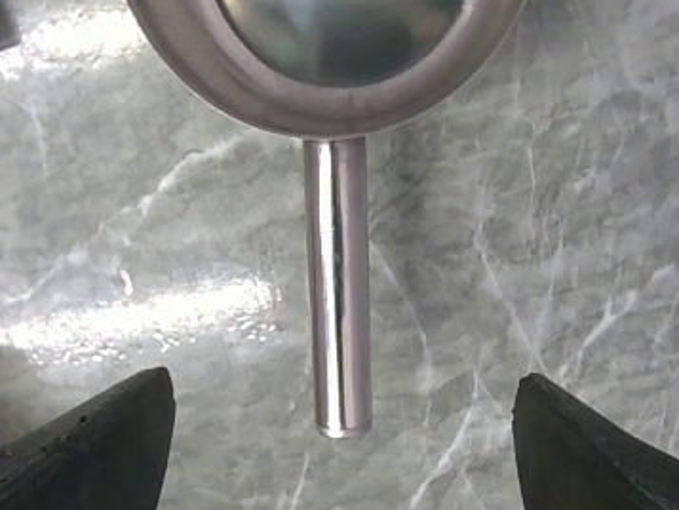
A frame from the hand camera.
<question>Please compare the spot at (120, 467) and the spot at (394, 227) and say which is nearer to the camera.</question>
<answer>The spot at (120, 467)</answer>
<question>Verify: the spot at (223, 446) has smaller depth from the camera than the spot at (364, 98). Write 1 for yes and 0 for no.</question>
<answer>0</answer>
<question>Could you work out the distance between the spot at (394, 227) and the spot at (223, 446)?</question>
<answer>Approx. 11.7cm</answer>
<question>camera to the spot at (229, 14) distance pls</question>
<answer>Approx. 25.1cm</answer>
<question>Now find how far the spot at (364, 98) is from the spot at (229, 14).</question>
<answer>Approx. 5.2cm</answer>
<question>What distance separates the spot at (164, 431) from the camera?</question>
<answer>Approx. 14.6cm</answer>
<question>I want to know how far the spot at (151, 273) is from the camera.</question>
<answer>Approx. 28.4cm</answer>
